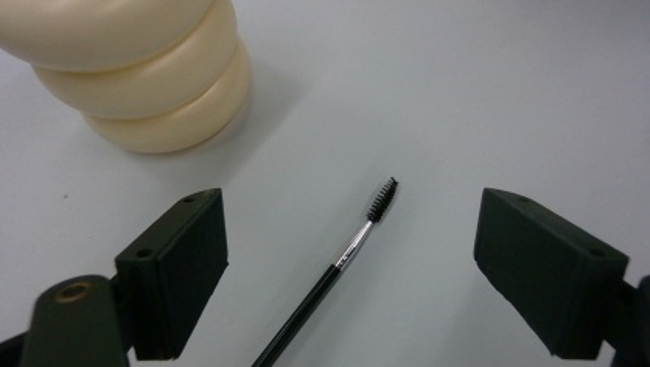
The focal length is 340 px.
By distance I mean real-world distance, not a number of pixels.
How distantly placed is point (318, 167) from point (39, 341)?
0.15m

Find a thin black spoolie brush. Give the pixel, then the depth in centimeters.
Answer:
(361, 237), 17.4 centimeters

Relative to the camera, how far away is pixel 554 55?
0.22 meters

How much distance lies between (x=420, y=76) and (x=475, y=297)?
0.14 metres

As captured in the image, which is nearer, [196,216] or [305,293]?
[196,216]

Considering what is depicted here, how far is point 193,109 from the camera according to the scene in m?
0.18

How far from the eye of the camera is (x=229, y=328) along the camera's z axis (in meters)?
0.16

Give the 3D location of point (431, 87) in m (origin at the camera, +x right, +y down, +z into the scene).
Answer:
(0.068, -0.061, 0.217)

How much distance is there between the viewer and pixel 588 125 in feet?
0.65

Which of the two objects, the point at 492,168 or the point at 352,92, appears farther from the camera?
the point at 352,92

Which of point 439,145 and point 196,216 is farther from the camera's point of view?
point 439,145

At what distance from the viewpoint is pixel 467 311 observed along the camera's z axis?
158 millimetres

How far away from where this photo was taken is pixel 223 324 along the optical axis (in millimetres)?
160

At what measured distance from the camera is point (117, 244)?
179 mm

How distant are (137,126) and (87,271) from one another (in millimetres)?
79

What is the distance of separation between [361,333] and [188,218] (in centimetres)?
11.2

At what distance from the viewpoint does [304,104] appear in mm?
215

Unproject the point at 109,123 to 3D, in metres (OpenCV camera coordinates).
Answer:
(-0.114, -0.032, 0.178)
